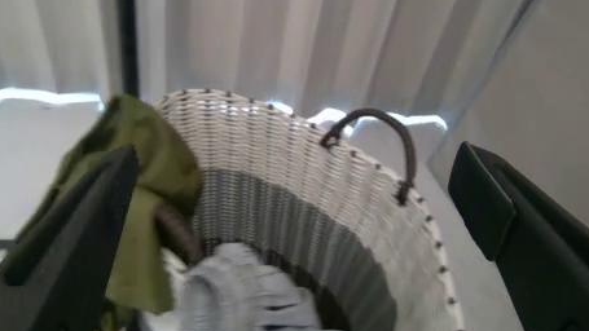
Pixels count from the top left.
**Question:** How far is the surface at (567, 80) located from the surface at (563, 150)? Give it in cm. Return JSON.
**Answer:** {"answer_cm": 16.0}

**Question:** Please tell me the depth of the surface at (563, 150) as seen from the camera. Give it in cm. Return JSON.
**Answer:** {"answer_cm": 97.0}

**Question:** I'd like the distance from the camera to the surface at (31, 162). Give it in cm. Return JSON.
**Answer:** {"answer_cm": 103.9}

